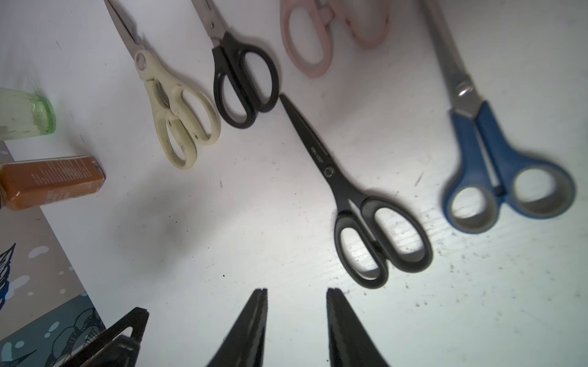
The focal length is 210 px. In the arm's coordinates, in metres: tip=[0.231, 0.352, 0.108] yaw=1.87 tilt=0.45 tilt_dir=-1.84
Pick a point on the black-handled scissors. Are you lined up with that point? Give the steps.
Black-handled scissors: at (380, 249)
Where the gripper would land: (334, 221)
Error right in the picture ≈ 0.039 m
Error up in the picture ≈ -0.018 m
Picture right, in the arm's axes = (cos(yaw), sin(yaw)) = (cos(1.87), sin(1.87)) = (-0.295, 0.956)
Picture up, in the arm's axes = (-sin(yaw), cos(yaw)) = (-0.956, -0.295)
Move = error right * picture right + error up * picture up = 0.039 * (-0.295, 0.956) + (-0.018) * (-0.956, -0.295) = (0.006, 0.043) m
Goal = tip + move = (0.231, 0.352) + (0.006, 0.043) = (0.237, 0.395) m
Distance to move = sqrt(0.006^2 + 0.043^2) = 0.043 m
Lined up (within 0.02 m)? 0.043 >= 0.02, so no
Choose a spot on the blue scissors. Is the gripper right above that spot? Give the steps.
Blue scissors: at (472, 116)
Where the gripper would land: (334, 221)
Error right in the picture ≈ 0.085 m
Error up in the picture ≈ 0.080 m
Picture right, in the arm's axes = (cos(yaw), sin(yaw)) = (cos(1.87), sin(1.87)) = (-0.295, 0.956)
Picture up, in the arm's axes = (-sin(yaw), cos(yaw)) = (-0.956, -0.295)
Move = error right * picture right + error up * picture up = 0.085 * (-0.295, 0.956) + 0.080 * (-0.956, -0.295) = (-0.102, 0.058) m
Goal = tip + move = (0.231, 0.352) + (-0.102, 0.058) = (0.129, 0.410) m
Distance to move = sqrt((-0.102)^2 + 0.058^2) = 0.117 m
Lined up (within 0.02 m)? 0.117 >= 0.02, so no
